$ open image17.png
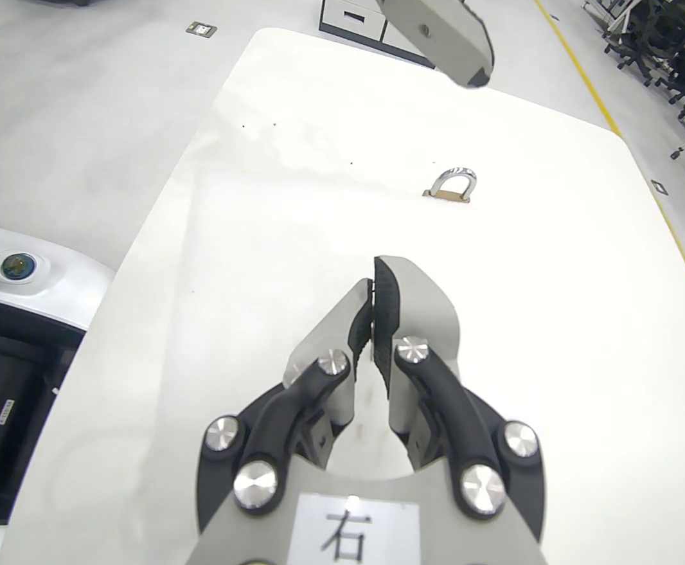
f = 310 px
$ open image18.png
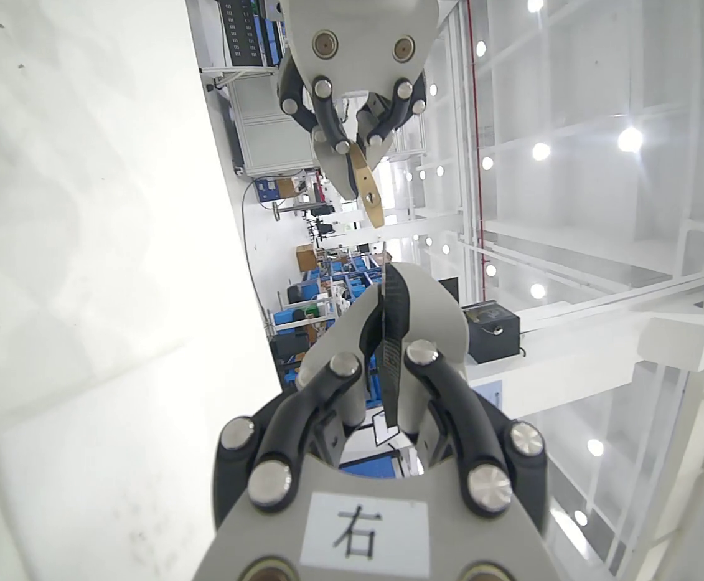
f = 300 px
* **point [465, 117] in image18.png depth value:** 4819 mm
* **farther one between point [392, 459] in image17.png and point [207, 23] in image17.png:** point [207, 23] in image17.png
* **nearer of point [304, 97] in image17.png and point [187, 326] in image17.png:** point [187, 326] in image17.png
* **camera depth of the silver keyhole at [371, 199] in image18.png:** 192 mm
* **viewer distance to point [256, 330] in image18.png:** 552 mm
